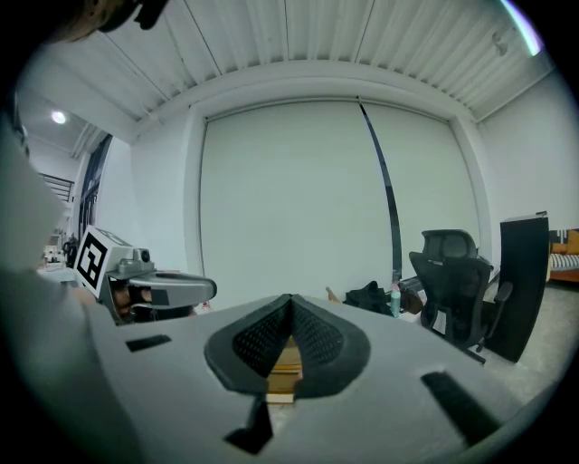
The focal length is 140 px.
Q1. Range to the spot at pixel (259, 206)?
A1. About 111.6 centimetres.

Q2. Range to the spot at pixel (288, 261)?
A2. About 108.9 centimetres.

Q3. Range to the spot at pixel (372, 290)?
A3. About 90.6 centimetres.

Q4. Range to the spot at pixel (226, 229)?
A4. About 111.0 centimetres.

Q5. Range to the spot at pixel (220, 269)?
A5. About 108.4 centimetres.

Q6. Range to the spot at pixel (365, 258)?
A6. About 108.4 centimetres.

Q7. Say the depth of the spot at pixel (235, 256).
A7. About 109.3 centimetres.

